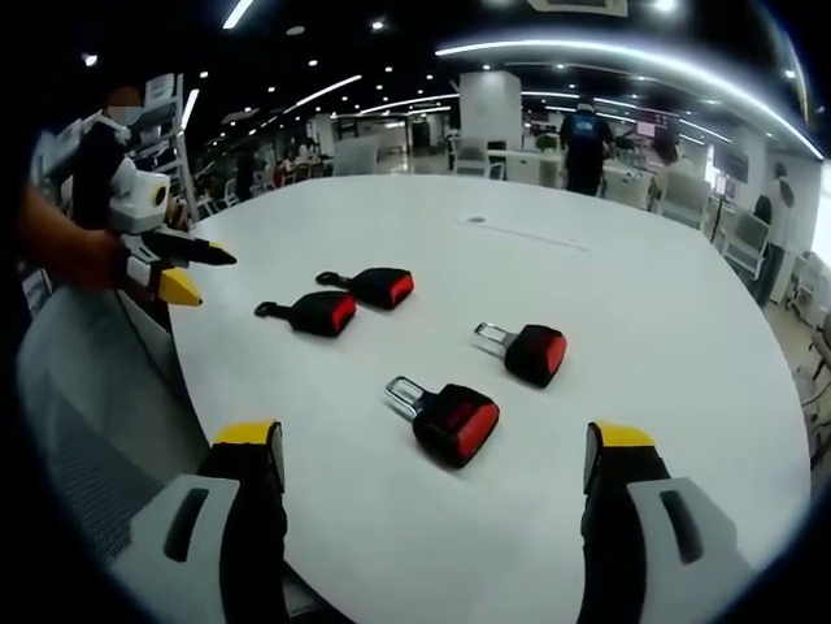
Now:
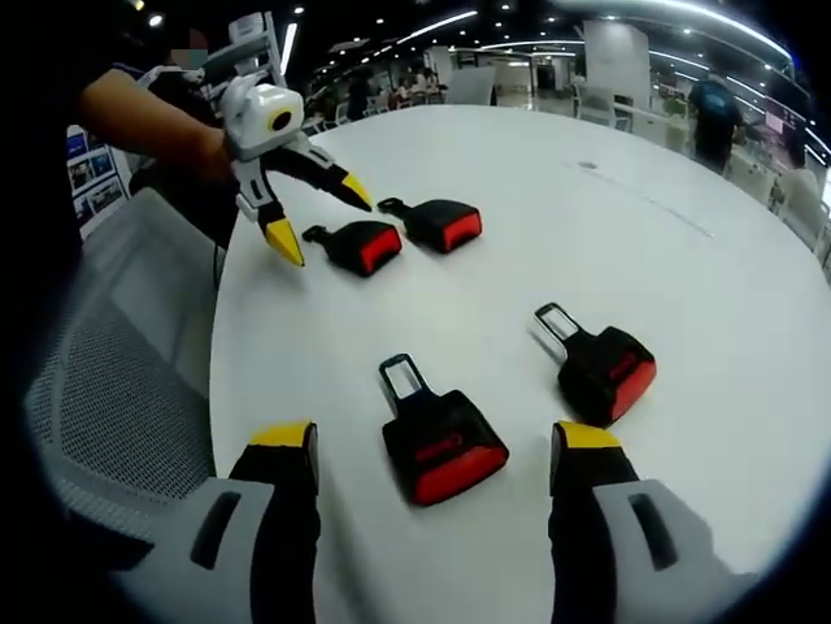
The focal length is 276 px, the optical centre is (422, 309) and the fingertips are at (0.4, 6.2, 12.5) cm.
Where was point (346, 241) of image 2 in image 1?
[306, 311]
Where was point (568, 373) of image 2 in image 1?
[510, 356]
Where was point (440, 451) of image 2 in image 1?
[462, 416]
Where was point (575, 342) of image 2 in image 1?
[508, 341]
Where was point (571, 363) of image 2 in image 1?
[509, 351]
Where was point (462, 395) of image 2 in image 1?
[455, 385]
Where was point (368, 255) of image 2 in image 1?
[336, 318]
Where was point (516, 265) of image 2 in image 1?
[446, 306]
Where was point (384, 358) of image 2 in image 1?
[386, 383]
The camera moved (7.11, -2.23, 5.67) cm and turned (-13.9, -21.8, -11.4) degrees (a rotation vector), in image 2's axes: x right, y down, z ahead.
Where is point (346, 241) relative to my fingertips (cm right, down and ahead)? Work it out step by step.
Same point in image 1: (306, 311)
Lens distortion: small
With the camera's turn undone = (306, 311) rotated by (13.9, 21.8, 11.4) degrees = (423, 233)
Disparity in x = 423 − 346 = 77 px
Pixels from centre = 423 − 422 = 1 px
Depth = (focal length × move right − pixels from centre × move ahead) / disparity = (276 × 7.11 − 1 × 5.67) / 77 = (1962.36 − 5.67) / 77 = 1956.69 / 77 = 25.4 cm
Right of the camera ≈ -7.4 cm
Down from the camera ≈ -6.5 cm
Offset = (right, down, depth) − fingertips = (-7.4, -6.5, 25.4) − (0.4, 6.2, 12.5) = (-7.8, -12.7, 12.9) cm
Is that point where the fingertips would close? no
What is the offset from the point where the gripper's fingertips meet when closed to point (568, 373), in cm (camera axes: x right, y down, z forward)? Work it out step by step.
Same point in image 1: (510, 356)
Lens distortion: too large to triangulate
Depth ≈ 13.7 cm
Right of the camera ≈ 8.2 cm
Down from the camera ≈ 3.6 cm
Offset = (right, down, depth) − fingertips = (8.2, 3.6, 13.7) − (0.4, 6.2, 12.5) = (7.8, -2.6, 1.2) cm
Is that point where the fingertips would close? no
